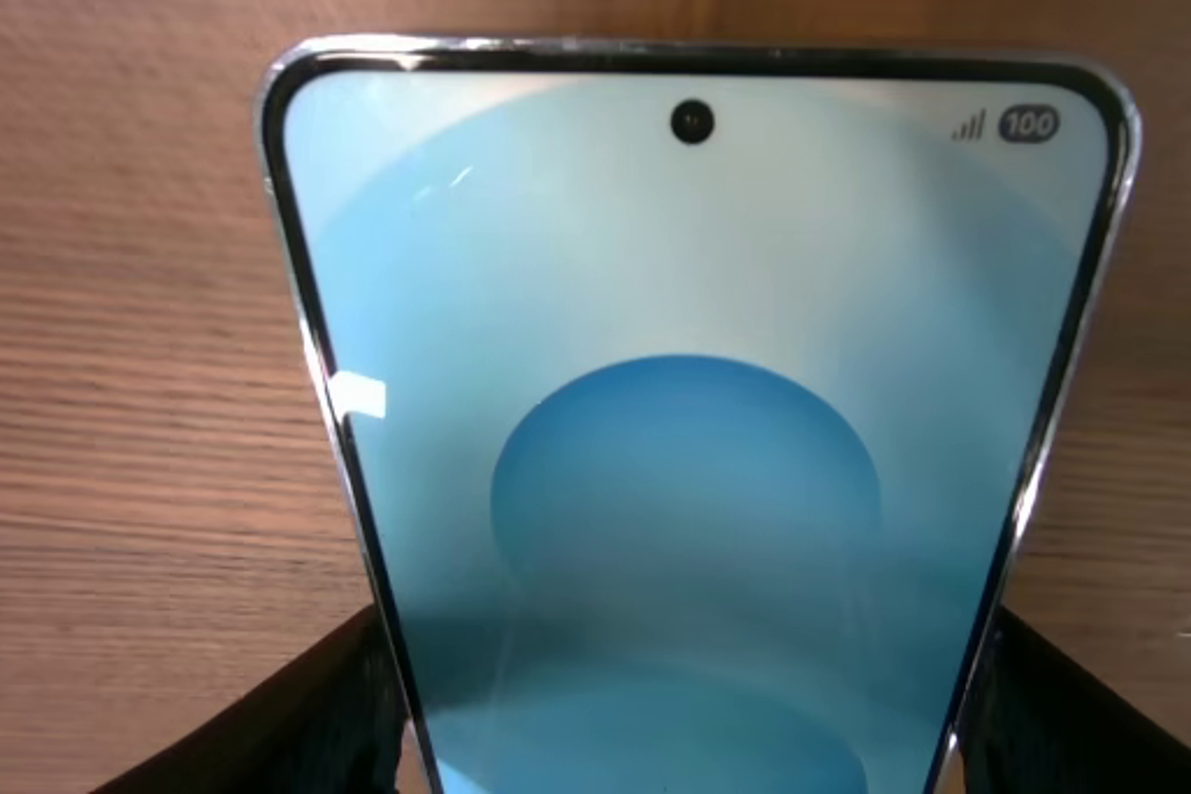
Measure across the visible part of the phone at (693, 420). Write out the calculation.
True span ≈ 7.0 cm
Edge pixels: (323, 412), (1049, 429)
Apparent span = √((1049 - 323)² + (429 - 412)²) = 726 px
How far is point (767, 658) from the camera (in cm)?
8.5
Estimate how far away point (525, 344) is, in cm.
6.8
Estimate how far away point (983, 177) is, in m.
0.061
